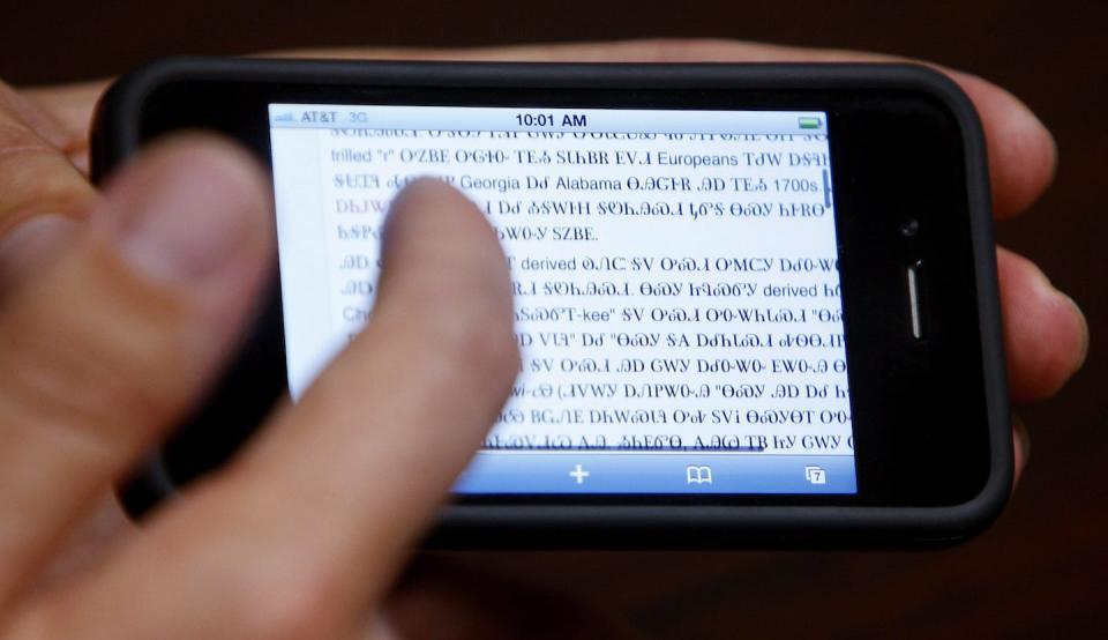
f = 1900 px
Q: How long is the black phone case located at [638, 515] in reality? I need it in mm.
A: 125
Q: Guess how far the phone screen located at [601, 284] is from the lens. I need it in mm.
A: 246
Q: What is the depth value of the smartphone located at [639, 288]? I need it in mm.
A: 247
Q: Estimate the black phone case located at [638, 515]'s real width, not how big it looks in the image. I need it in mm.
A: 67
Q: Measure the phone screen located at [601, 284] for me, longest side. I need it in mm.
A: 79
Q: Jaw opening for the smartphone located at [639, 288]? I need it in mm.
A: 64
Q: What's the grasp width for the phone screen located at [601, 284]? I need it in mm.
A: 52
